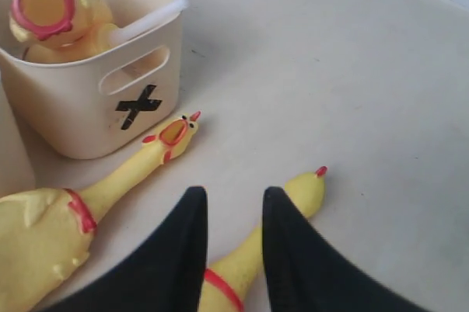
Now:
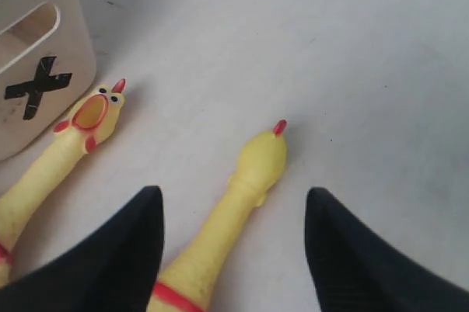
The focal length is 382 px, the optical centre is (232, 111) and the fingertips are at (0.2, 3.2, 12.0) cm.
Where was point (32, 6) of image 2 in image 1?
[154, 47]
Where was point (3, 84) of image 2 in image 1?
[119, 98]
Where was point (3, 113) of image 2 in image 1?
[110, 121]
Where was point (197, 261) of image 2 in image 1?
[240, 262]
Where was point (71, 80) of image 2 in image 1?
[159, 105]
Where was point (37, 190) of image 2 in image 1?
[123, 184]
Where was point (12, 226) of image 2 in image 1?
[101, 207]
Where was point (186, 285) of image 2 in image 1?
[230, 277]
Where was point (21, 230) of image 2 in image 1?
[105, 212]
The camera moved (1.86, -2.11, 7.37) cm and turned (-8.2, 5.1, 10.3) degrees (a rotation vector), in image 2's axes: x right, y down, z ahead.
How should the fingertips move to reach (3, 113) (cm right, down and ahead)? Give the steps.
Match in image 1: (110, 121)
Lens distortion: small
Without the rotation = (110, 121) rotated by (8.2, -5.1, -10.3) degrees = (70, 91)
Shift in x = 70 − 3 = 67 px
Pixels from centre = 70 − 232 = -162 px
Depth = (focal length × move right − pixels from centre × move ahead) ÷ shift = (382 × 1.86 − (-162) × 7.37) ÷ 67 = (710.52 − (-1193.94)) ÷ 67 = 1904.46 ÷ 67 = 28.4 cm
Right of the camera ≈ -16.8 cm
Down from the camera ≈ 0.2 cm
Offset = (right, down, depth) − fingertips = (-16.8, 0.2, 28.4) − (0.2, 3.2, 12.0) = (-17.0, -3.0, 16.4) cm
Is that point where the fingertips would close? no
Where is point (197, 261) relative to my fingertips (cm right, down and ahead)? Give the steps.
Match in image 1: (240, 262)
Lens distortion: small
Without the rotation = (240, 262) rotated by (8.2, -5.1, -10.3) degrees = (227, 201)
Shift in y = 201 − 261 = -60 px
Pixels from centre = 201 − 111 = 90 px
Depth = (focal length × move down − pixels from centre × move ahead) ÷ shift = (382 × (-2.11) − 90 × 7.37) ÷ (-60) = (-806.02 − 663.3) ÷ (-60) = -1469.32 ÷ (-60) = 24.5 cm
Right of the camera = (x − centre x) × depth ÷ focal length = (197 − 232) × 24.5 ÷ 382 = -2.2 cm
Down from the camera = (y − centre y) × depth ÷ focal length = (261 − 111) × 24.5 ÷ 382 = 9.6 cm
Offset = (right, down, depth) − fingertips = (-2.2, 9.6, 24.5) − (0.2, 3.2, 12.0) = (-2.4, 6.4, 12.5) cm
Is that point where the fingertips would close? no
